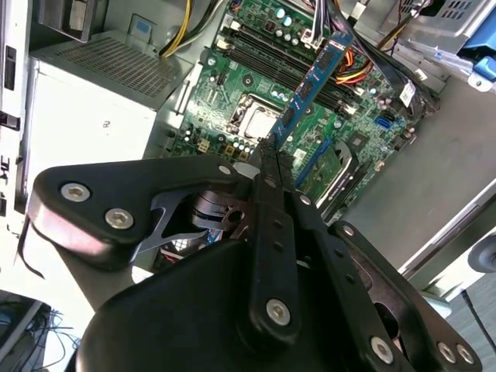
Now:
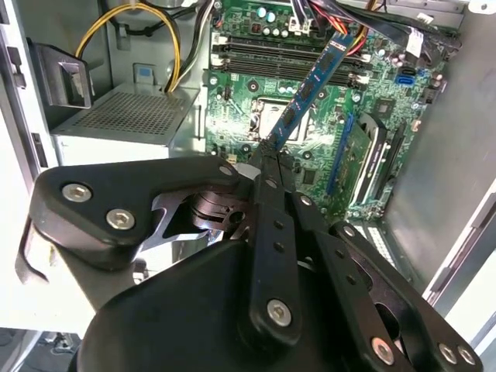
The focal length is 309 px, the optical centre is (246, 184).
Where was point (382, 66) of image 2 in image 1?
[368, 103]
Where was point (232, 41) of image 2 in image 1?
[243, 30]
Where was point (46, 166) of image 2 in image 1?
[11, 88]
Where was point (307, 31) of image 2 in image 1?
[316, 47]
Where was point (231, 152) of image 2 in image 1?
[205, 137]
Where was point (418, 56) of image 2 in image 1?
[407, 105]
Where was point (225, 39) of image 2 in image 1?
[238, 25]
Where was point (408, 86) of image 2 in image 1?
[384, 129]
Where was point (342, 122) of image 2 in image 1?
[318, 142]
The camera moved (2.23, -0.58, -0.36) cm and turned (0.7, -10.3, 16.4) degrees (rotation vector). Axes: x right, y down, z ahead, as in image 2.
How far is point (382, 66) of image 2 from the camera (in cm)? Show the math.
Match in image 1: (368, 103)
Lens distortion: small
Without the rotation = (368, 103) rotated by (-0.7, 10.3, -16.4) degrees = (405, 58)
Shift in x = 405 − 382 = 23 px
Pixels from centre = 405 − 246 = 159 px
Depth = (focal length × move right − pixels from centre × move ahead) ÷ shift = (309 × 2.23 − 159 × (-0.36)) ÷ 23 = (689.07 − (-57.24)) ÷ 23 = 746.31 ÷ 23 = 32.4 cm
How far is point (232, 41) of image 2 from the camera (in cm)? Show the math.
Match in image 1: (243, 30)
Lens distortion: small
Without the rotation = (243, 30) rotated by (-0.7, 10.3, -16.4) degrees = (255, 34)
Shift in x = 255 − 232 = 23 px
Pixels from centre = 255 − 246 = 9 px
Depth = (focal length × move right − pixels from centre × move ahead) ÷ shift = (309 × 2.23 − 9 × (-0.36)) ÷ 23 = (689.07 − (-3.24)) ÷ 23 = 692.31 ÷ 23 = 30.1 cm
